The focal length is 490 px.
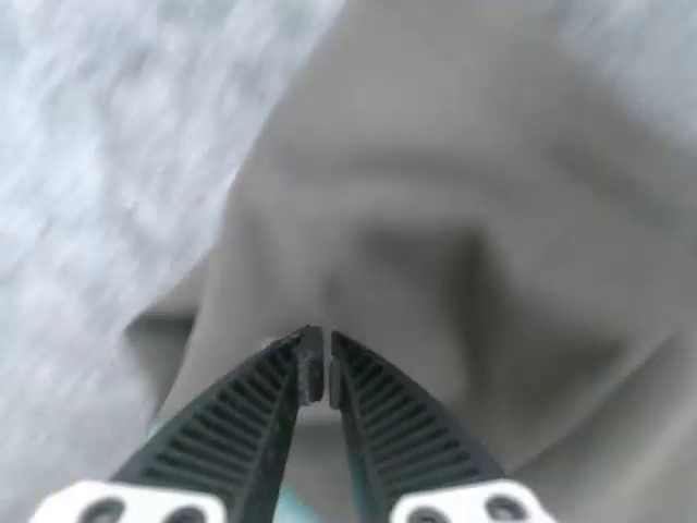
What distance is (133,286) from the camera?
0.608 feet

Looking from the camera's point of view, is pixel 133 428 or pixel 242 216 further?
pixel 133 428

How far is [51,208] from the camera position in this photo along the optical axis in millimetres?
173

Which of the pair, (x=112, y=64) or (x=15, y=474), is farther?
(x=15, y=474)

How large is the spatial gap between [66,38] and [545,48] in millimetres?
157

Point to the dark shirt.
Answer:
[436,218]

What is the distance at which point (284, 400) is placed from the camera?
0.355 feet

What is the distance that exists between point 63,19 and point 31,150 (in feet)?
0.146

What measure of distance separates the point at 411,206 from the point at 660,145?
0.325 ft

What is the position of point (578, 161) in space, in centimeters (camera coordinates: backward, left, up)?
(-18.4, -8.2, 3.7)

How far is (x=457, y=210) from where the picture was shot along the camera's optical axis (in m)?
0.173

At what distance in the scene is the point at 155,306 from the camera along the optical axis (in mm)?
189

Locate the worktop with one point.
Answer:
[99,131]

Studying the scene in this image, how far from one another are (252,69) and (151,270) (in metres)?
0.082

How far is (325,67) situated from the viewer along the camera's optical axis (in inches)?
6.52

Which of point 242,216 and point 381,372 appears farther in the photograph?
point 242,216

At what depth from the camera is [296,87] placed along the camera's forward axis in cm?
16.7

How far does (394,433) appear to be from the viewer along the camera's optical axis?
0.094 metres

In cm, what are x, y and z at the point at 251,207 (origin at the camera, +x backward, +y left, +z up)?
(-17.1, 3.8, 1.9)
